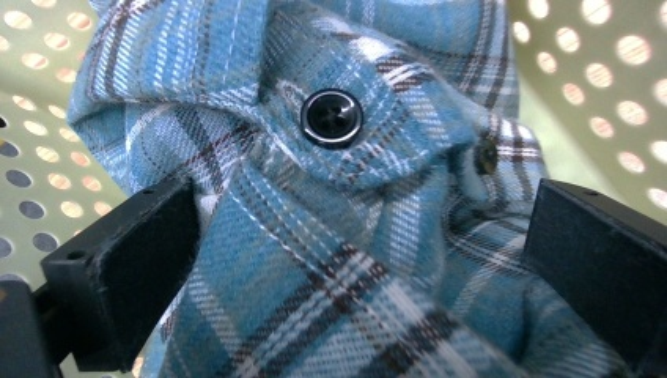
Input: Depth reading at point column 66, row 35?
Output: 6.2 inches
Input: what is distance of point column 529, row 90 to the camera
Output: 5.7 inches
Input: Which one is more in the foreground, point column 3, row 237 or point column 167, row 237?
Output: point column 167, row 237
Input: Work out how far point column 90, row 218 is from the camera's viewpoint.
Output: 5.9 inches
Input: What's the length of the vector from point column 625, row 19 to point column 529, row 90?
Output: 2.1 inches
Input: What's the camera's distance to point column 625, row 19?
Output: 3.6 inches
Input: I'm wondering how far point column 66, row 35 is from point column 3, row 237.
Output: 3.8 inches
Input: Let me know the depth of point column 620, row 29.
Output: 3.7 inches
